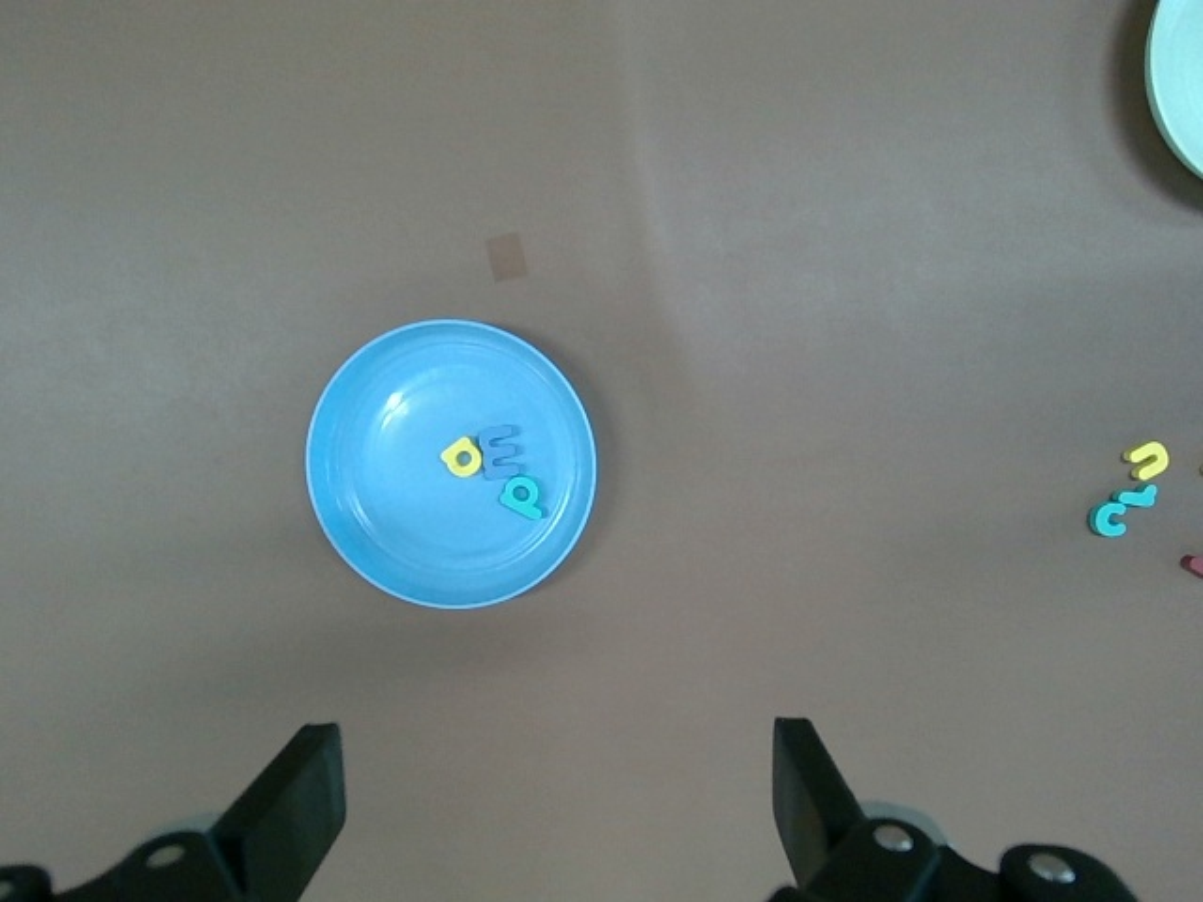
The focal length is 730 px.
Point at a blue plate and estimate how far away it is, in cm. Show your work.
Position in the image: (433, 534)
Edge pixels: (307, 464), (594, 464)
Span in pixels = 594 − 307 = 287 px
True span ≈ 19.6 cm
Distance from the camera = focal length × true span ÷ span in pixels = 730 × 19.6 ÷ 287 = 49.9 cm
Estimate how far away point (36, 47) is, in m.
0.485
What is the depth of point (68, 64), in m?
0.486
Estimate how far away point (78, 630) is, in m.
0.536
